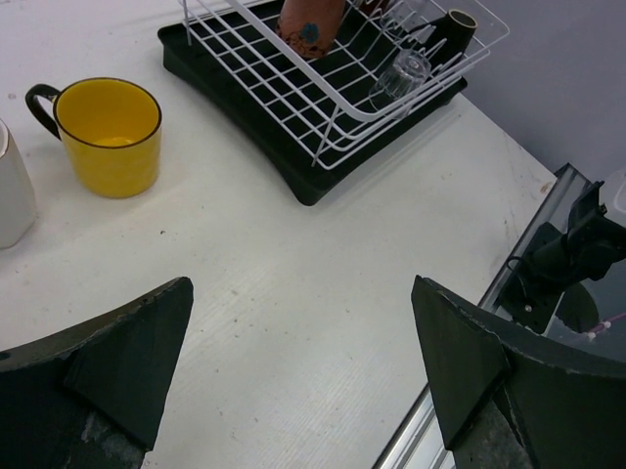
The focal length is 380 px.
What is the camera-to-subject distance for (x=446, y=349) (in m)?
0.111

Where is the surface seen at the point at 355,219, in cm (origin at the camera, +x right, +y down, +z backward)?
(4.7, -2.3, -48.9)

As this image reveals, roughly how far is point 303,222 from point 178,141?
0.587ft

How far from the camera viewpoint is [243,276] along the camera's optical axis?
40.1cm

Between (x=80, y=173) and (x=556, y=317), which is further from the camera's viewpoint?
(x=556, y=317)

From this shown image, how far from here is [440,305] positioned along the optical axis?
4.54 inches

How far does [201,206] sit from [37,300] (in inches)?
6.82

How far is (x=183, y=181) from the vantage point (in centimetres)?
43.2

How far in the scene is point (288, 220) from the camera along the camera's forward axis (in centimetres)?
45.4

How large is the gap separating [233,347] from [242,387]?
3.8cm

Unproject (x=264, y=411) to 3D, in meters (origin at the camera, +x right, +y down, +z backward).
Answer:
(-0.050, 0.159, -0.345)

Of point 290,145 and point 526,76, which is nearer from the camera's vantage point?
point 290,145

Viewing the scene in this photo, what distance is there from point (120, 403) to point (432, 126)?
0.640 m

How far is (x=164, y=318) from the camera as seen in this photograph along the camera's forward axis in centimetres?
12.7

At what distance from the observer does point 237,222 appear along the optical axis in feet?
1.411

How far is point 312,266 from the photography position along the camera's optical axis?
43.5 cm

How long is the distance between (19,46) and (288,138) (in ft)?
1.095

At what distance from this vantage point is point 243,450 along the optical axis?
1.066ft

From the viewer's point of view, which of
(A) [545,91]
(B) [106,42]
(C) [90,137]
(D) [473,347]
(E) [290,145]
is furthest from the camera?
(A) [545,91]

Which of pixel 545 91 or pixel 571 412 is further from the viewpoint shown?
pixel 545 91

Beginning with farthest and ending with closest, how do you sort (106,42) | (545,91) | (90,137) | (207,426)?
(545,91)
(106,42)
(90,137)
(207,426)

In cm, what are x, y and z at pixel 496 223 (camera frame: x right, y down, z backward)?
(27.1, -2.2, -57.9)

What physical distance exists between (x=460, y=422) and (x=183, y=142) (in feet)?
1.447
